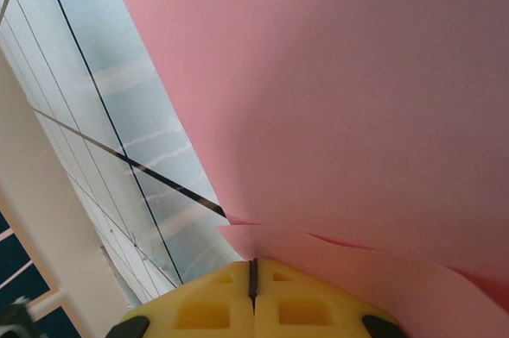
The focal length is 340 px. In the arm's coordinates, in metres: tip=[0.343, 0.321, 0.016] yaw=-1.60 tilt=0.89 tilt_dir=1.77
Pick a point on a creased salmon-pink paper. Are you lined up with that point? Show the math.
Creased salmon-pink paper: pixel (448, 316)
Where the gripper would land if lowered vertically: (268, 268)
Error right in the picture ≈ 0.040 m
Error up in the picture ≈ 0.031 m, after correcting for the viewing angle (in raw pixels, the point is below the landing spot)
Picture right, in the arm's axes = (cos(yaw), sin(yaw)) = (cos(-1.60), sin(-1.60)) = (-0.029, -1.000)
Picture up, in the arm's axes = (-sin(yaw), cos(yaw)) = (1.000, -0.029)
Move = error right * picture right + error up * picture up = 0.040 * (-0.029, -1.000) + 0.031 * (1.000, -0.029) = (0.030, -0.041) m
Target = tip + move = (0.343, 0.321) + (0.030, -0.041) = (0.373, 0.280) m
Length of the move = sqrt(0.030^2 + (-0.041)^2) = 0.051 m
Lined up (within 0.02 m)? 0.051 >= 0.02, so no
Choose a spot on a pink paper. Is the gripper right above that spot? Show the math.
Pink paper: pixel (342, 77)
Where the gripper would land if lowered vertically: (268, 268)
Error right in the picture ≈ 0.016 m
Error up in the picture ≈ 0.063 m
Picture right, in the arm's axes = (cos(yaw), sin(yaw)) = (cos(-1.60), sin(-1.60)) = (-0.029, -1.000)
Picture up, in the arm's axes = (-sin(yaw), cos(yaw)) = (1.000, -0.029)
Move = error right * picture right + error up * picture up = 0.016 * (-0.029, -1.000) + 0.063 * (1.000, -0.029) = (0.063, -0.018) m
Target = tip + move = (0.343, 0.321) + (0.063, -0.018) = (0.406, 0.303) m
Length of the move = sqrt(0.063^2 + (-0.018)^2) = 0.066 m
Lined up (within 0.02 m)? 0.066 >= 0.02, so no
